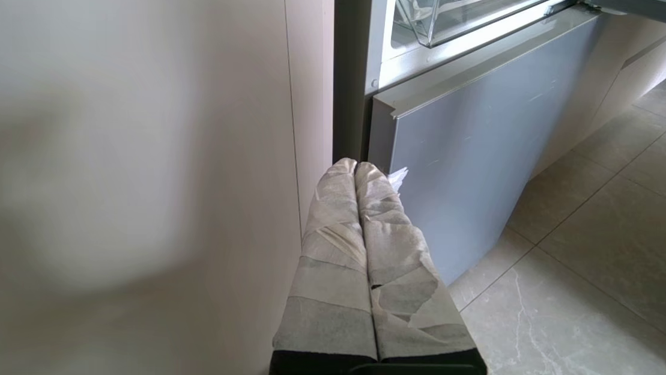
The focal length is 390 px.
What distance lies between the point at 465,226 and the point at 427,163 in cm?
38.7

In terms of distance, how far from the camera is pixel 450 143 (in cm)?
64.5

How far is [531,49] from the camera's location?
651 millimetres

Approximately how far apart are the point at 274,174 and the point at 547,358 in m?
0.99

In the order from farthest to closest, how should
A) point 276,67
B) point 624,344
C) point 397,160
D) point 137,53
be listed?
point 624,344, point 397,160, point 276,67, point 137,53

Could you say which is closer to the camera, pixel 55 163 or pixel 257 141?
pixel 55 163

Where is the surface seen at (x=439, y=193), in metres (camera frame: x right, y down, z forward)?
(0.195, 0.010, 0.729)

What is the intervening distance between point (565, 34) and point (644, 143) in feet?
4.64

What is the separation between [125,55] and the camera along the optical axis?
32.8cm

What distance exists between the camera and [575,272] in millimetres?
1284

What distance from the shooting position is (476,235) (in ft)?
3.44

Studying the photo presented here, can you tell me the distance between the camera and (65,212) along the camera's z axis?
36.7 centimetres

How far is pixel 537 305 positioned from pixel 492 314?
149 mm

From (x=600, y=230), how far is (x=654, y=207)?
0.929 feet

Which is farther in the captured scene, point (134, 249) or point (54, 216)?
point (134, 249)

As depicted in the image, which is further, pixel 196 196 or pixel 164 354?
pixel 164 354

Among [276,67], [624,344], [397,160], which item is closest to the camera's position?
[276,67]

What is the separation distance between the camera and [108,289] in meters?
0.45

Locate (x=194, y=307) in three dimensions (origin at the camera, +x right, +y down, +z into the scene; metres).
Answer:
(-0.210, 0.182, 0.582)

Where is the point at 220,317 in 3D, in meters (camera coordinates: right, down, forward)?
(-0.189, 0.217, 0.645)

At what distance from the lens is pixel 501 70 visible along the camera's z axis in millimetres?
615

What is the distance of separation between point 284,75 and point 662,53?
1.92 metres

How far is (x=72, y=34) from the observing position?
294 mm
